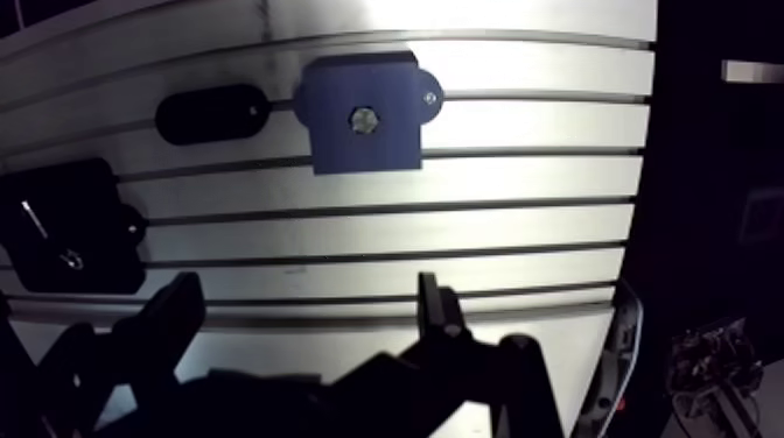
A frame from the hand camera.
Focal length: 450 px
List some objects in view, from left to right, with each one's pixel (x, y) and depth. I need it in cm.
black square plastic part: [67, 228]; 39.5 cm
black oval plastic part: [231, 112]; 34.2 cm
blue block with bolt: [361, 113]; 28.3 cm

